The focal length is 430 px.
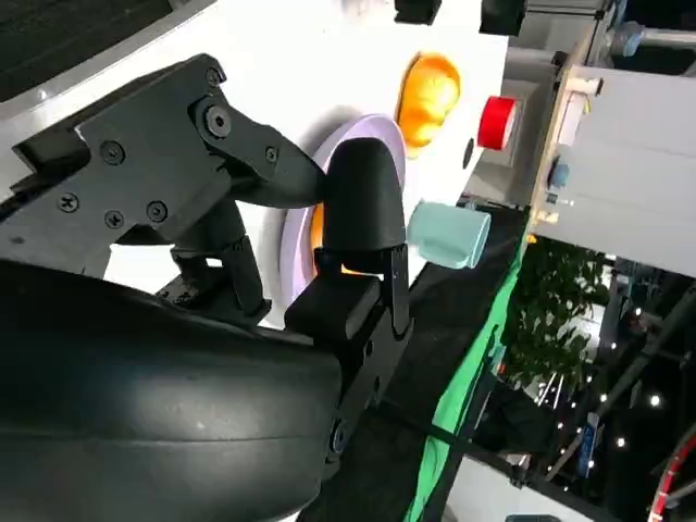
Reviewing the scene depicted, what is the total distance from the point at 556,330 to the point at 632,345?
1.210 meters

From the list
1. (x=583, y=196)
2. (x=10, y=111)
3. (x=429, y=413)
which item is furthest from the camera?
(x=583, y=196)

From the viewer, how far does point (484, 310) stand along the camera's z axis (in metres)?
1.106

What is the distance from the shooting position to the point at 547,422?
11.714 feet

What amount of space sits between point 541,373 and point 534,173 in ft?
8.986

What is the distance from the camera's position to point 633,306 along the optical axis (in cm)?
446.9

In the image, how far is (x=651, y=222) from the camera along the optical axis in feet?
7.467

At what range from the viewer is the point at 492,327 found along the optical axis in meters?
1.218

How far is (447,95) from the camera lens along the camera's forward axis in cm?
42.3

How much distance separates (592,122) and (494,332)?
1.382m

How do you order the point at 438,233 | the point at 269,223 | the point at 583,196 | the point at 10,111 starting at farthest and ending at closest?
1. the point at 583,196
2. the point at 438,233
3. the point at 269,223
4. the point at 10,111

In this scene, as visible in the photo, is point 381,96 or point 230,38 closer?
point 230,38

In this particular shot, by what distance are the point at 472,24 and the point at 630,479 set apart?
5.481 meters

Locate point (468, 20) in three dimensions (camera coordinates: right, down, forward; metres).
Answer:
(0.153, -0.314, 0.542)

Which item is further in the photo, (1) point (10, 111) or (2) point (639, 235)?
(2) point (639, 235)

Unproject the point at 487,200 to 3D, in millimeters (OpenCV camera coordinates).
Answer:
(433, -200, 1326)

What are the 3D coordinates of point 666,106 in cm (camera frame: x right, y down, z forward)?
(141.2, -70.7, 187.6)

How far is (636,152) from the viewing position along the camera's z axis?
6.739ft

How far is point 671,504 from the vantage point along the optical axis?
14.179ft

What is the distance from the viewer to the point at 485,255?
1195mm

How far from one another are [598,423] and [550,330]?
1.421m

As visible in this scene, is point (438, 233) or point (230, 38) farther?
point (438, 233)

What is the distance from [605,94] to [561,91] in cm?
38.3
